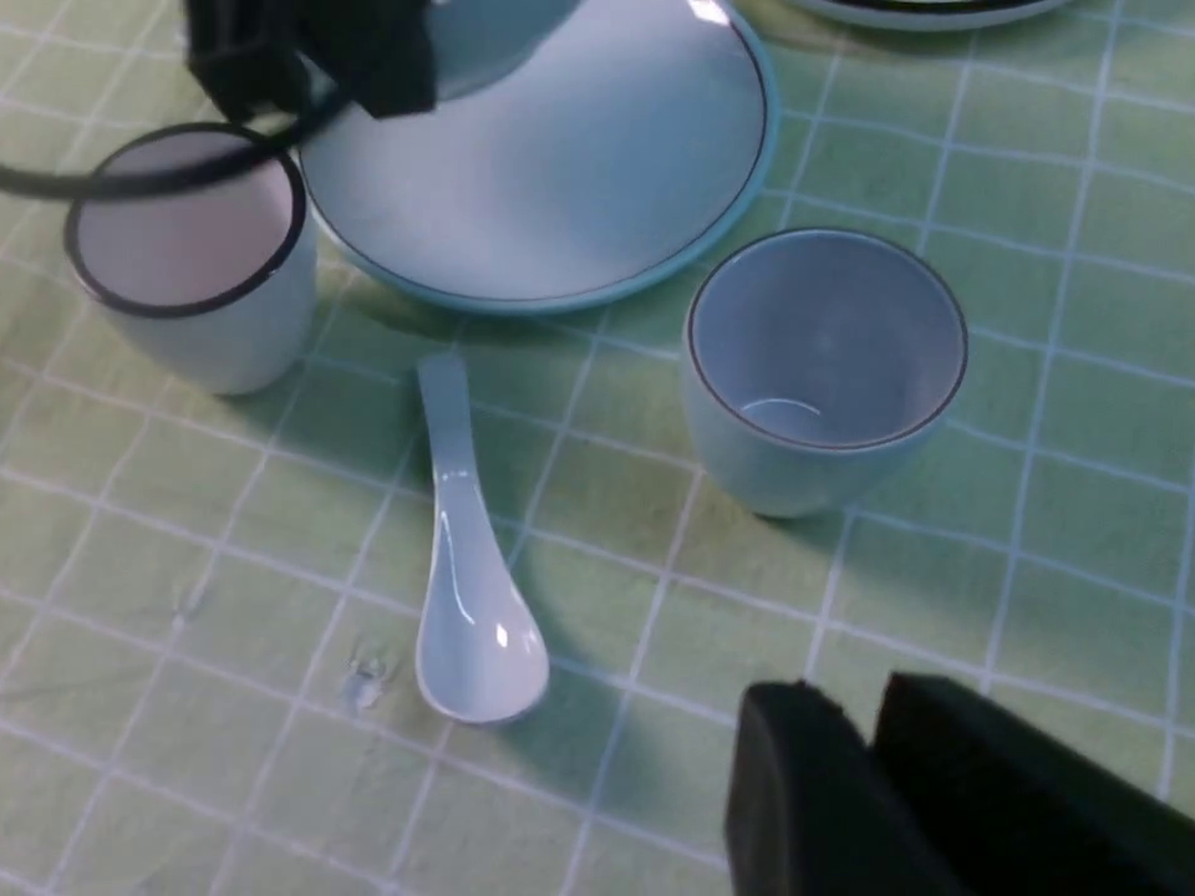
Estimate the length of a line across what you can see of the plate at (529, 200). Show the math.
Actual span ≈ 17.3 cm
Edge pixels: (359, 266), (769, 69)
Span in pixels = √((769 - 359)² + (266 - 69)²) = 455 px
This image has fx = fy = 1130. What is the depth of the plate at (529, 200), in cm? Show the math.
Depth = focal length · actual span / span in pixels = 1130 · 17.3 / 455 = 43.0 cm
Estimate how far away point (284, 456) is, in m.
0.400
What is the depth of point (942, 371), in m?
0.306
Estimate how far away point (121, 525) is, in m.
0.395
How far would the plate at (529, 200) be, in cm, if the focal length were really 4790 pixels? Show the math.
Depth = focal length · actual span / span in pixels = 4790 · 17.3 / 455 = 182.1 cm
